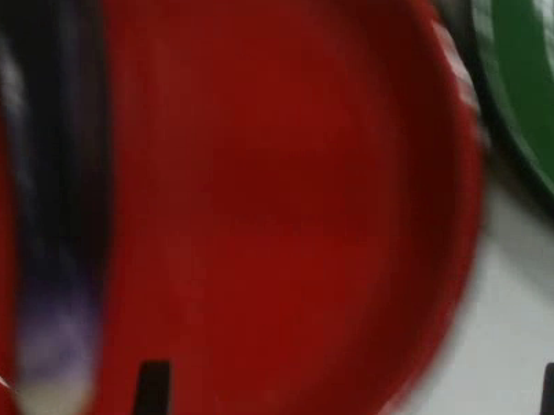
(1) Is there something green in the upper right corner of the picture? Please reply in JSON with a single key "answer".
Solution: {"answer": "yes"}
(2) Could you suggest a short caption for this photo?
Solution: Dark eggplant over a red plate
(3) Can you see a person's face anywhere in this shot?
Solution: No, there is no face in view.
(4) Less than 6 inches from the camera: is that where the eggplant near (50, 180) is?
Solution: No.
(5) What's the z-distance of point (125, 274) from the camera? Reply in plain English.
Solution: Point (125, 274) lies at roughly 12.8 inches from the camera.
(6) Find the distance between the red plate near (294, 180) and the camera. Reply in plain English.
Solution: From the lens, the red plate near (294, 180) is about 12.7 inches away.
